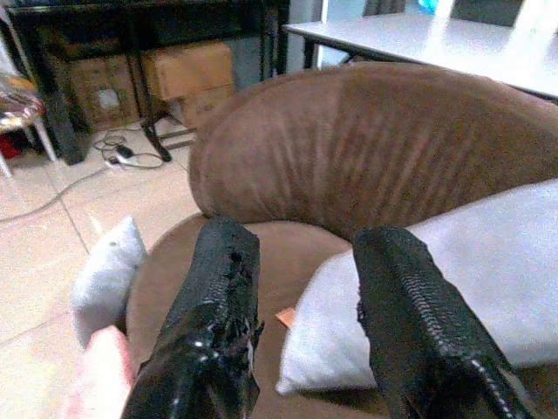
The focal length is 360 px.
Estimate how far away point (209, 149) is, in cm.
77.4
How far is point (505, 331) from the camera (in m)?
0.33
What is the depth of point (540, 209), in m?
0.40
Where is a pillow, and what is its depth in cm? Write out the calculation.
Position in the image: (103, 283)
Edge pixels: (82, 346), (128, 217)
Apparent size = sqrt((128 - 82)**2 + (346 - 217)**2) = 137 px
Physical size ~ 29.4 cm
Depth = focal length * physical size / apparent size = 360 * 29.4 / 137 = 77.3 cm
